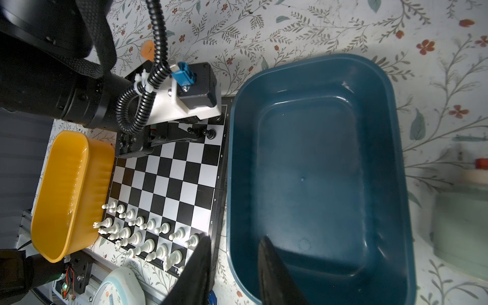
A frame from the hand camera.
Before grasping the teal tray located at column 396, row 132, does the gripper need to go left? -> no
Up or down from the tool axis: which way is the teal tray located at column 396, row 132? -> up
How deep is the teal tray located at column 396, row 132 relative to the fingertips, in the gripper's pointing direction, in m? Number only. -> 0.076
